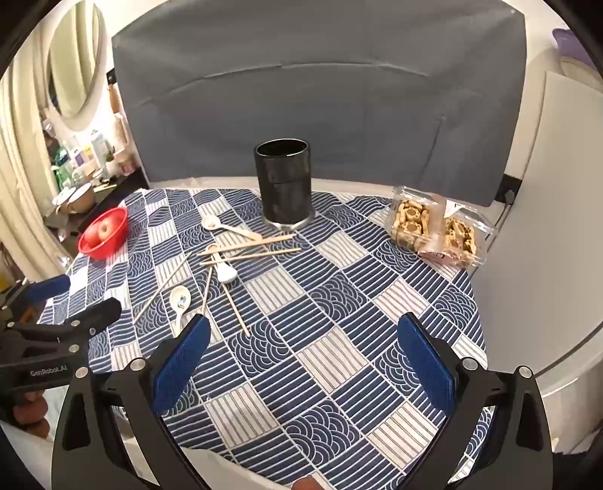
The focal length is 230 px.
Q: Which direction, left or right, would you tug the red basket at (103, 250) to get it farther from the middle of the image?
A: Left
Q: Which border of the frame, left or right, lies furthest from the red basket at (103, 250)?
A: Right
